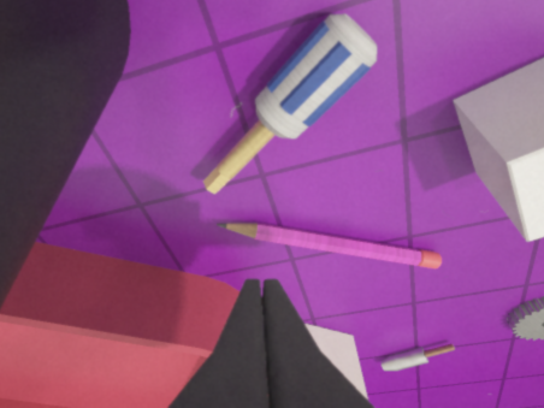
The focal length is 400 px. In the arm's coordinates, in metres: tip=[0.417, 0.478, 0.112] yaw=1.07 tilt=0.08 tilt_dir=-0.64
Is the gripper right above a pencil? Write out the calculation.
Pencil: at (337, 244)
Going straight down, the gripper lands at: (255, 187)
Gap right in the image ≈ 0.040 m
Gap up in the image ≈ -0.029 m
Image right, in the arm's axes = (cos(yaw), sin(yaw)) = (cos(1.07), sin(1.07)) = (0.480, 0.877)
Image up, in the arm's axes = (-sin(yaw), cos(yaw)) = (-0.877, 0.480)
Move = gap right * image right + gap up * image up = 0.040 * (0.480, 0.877) + (-0.029) * (-0.877, 0.480) = (0.045, 0.021) m
Goal = tip + move = (0.417, 0.478) + (0.045, 0.021) = (0.462, 0.499) m
Distance to move = sqrt(0.045^2 + 0.021^2) = 0.050 m
Lined up (within 0.02 m)? 0.050 >= 0.02, so no
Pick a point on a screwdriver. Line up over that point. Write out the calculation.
Screwdriver: at (302, 90)
Going straight down, the gripper lands at: (255, 187)
Gap right in the image ≈ 0.011 m
Gap up in the image ≈ 0.056 m
Image right, in the arm's axes = (cos(yaw), sin(yaw)) = (cos(1.07), sin(1.07)) = (0.480, 0.877)
Image up, in the arm's axes = (-sin(yaw), cos(yaw)) = (-0.877, 0.480)
Move = gap right * image right + gap up * image up = 0.011 * (0.480, 0.877) + 0.056 * (-0.877, 0.480) = (-0.044, 0.037) m
Goal = tip + move = (0.417, 0.478) + (-0.044, 0.037) = (0.373, 0.515) m
Distance to move = sqrt((-0.044)^2 + 0.037^2) = 0.057 m
Lined up before the move (within 0.02 m)? 0.057 >= 0.02, so no
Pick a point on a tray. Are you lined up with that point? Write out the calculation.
Tray: at (102, 312)
Going straight down, the gripper lands at: (255, 187)
Gap right in the image ≈ -0.069 m
Gap up in the image ≈ -0.049 m
Image right, in the arm's axes = (cos(yaw), sin(yaw)) = (cos(1.07), sin(1.07)) = (0.480, 0.877)
Image up, in the arm's axes = (-sin(yaw), cos(yaw)) = (-0.877, 0.480)
Move = gap right * image right + gap up * image up = -0.069 * (0.480, 0.877) + (-0.049) * (-0.877, 0.480) = (0.010, -0.084) m
Goal = tip + move = (0.417, 0.478) + (0.010, -0.084) = (0.427, 0.394) m
Distance to move = sqrt(0.010^2 + (-0.084)^2) = 0.085 m
Lined up (within 0.02 m)? 0.085 >= 0.02, so no
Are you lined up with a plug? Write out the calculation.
Plug: at (412, 358)
Going straight down, the gripper lands at: (255, 187)
Gap right in the image ≈ 0.106 m
Gap up in the image ≈ -0.135 m
Image right, in the arm's axes = (cos(yaw), sin(yaw)) = (cos(1.07), sin(1.07)) = (0.480, 0.877)
Image up, in the arm's axes = (-sin(yaw), cos(yaw)) = (-0.877, 0.480)
Move = gap right * image right + gap up * image up = 0.106 * (0.480, 0.877) + (-0.135) * (-0.877, 0.480) = (0.169, 0.028) m
Goal = tip + move = (0.417, 0.478) + (0.169, 0.028) = (0.586, 0.506) m
Distance to move = sqrt(0.169^2 + 0.028^2) = 0.171 m
Lined up (within 0.02 m)? 0.171 >= 0.02, so no
